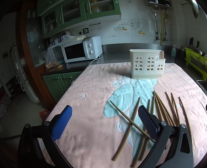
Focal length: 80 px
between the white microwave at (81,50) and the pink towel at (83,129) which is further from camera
The white microwave.
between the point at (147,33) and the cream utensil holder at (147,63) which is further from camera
The point at (147,33).
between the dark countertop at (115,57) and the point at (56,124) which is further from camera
The dark countertop at (115,57).
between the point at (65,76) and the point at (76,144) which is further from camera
The point at (65,76).
